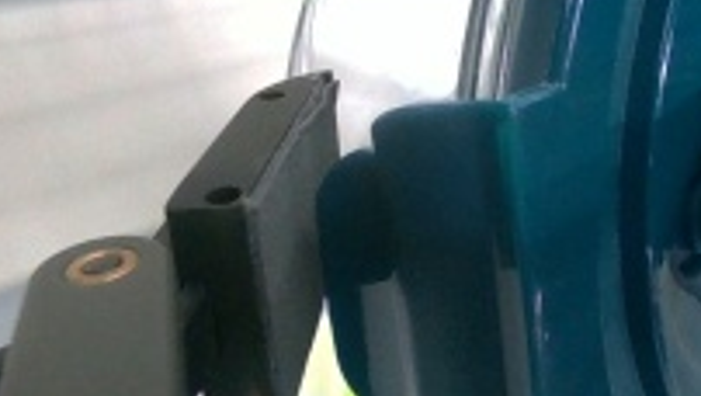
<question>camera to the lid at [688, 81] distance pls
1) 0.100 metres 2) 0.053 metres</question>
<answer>1</answer>
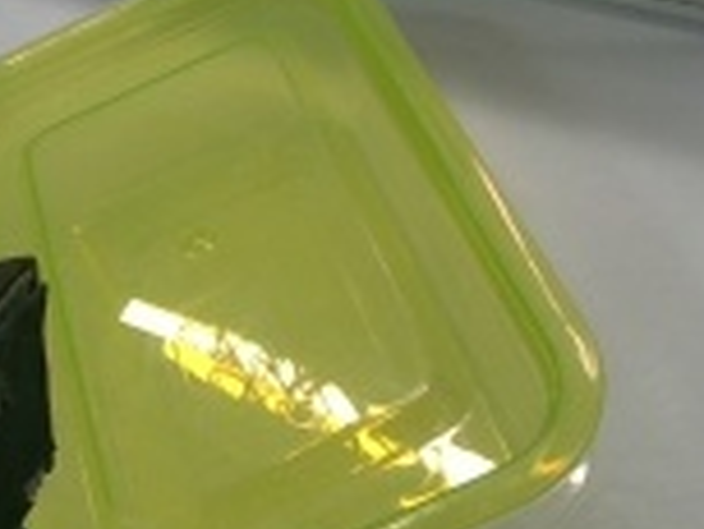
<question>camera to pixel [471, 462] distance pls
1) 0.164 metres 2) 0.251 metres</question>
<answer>1</answer>
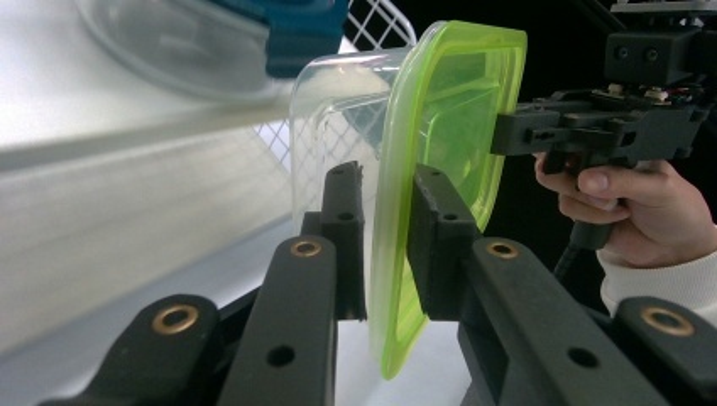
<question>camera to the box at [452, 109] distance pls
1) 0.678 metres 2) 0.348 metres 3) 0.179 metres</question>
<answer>3</answer>
